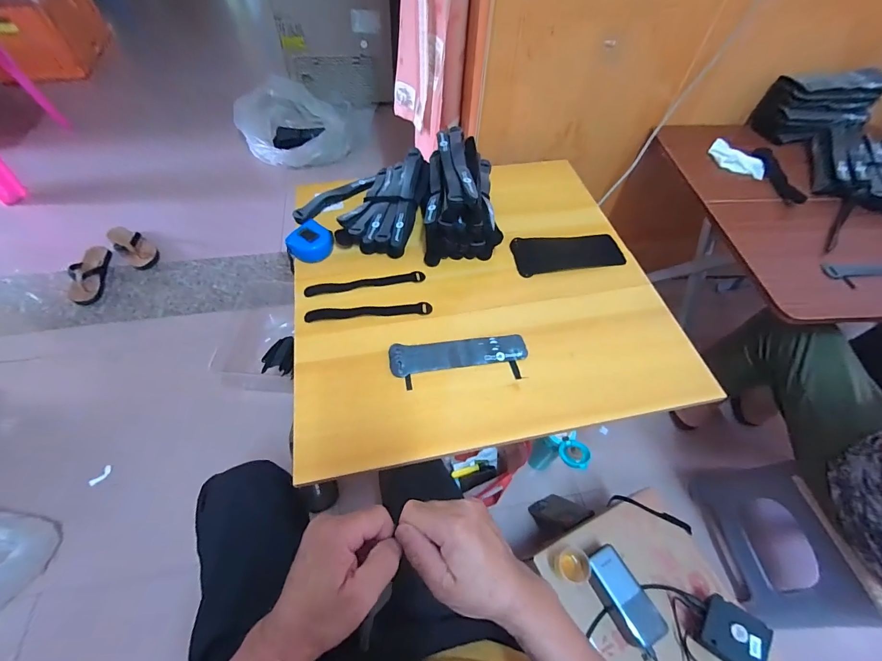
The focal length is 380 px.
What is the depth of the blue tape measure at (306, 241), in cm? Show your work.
Edges: (285, 241), (333, 241)
True size ≈ 8.3 cm
Size in pixels = 333 - 285 = 48 px
Depth = focal length × true size / size in pixels = 380 × 8.3 / 48 = 65.7 cm
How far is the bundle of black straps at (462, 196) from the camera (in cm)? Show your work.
Edges: (458, 126), (463, 258)
True size ≈ 23.4 cm
Size in pixels = √((463 - 458)² + (258 - 126)²) = 132 px
Depth = focal length × true size / size in pixels = 380 × 23.4 / 132 = 67.4 cm
